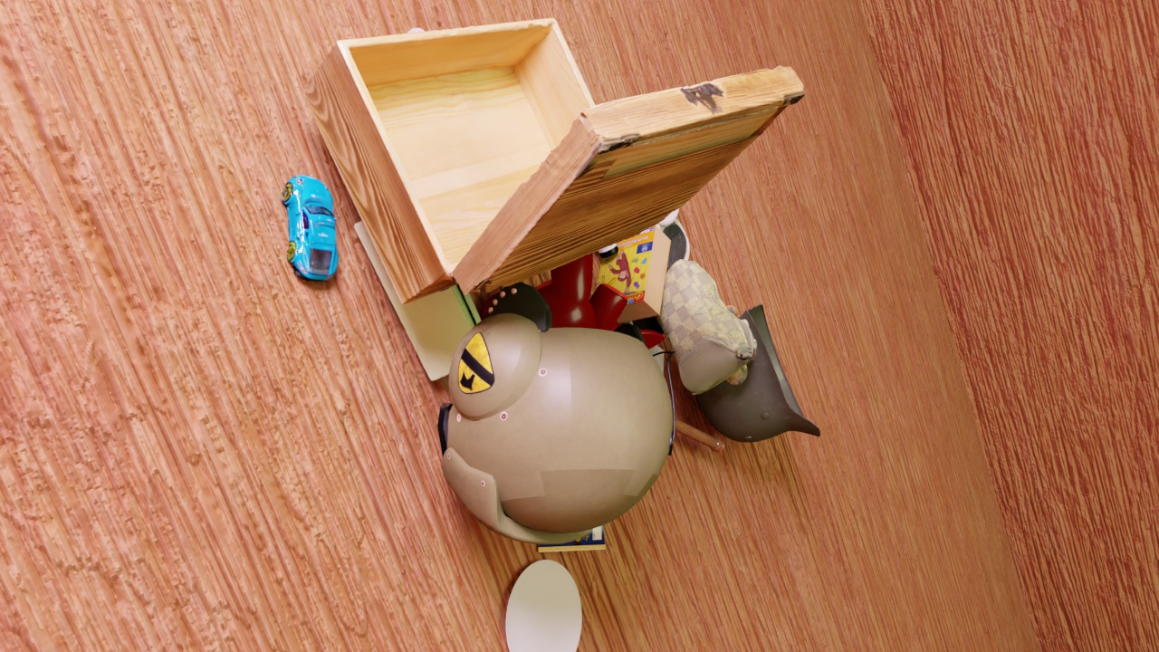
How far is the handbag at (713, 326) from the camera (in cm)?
117.2
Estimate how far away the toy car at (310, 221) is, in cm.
80.1
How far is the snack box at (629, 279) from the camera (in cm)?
117.8
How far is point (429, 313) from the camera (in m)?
0.864
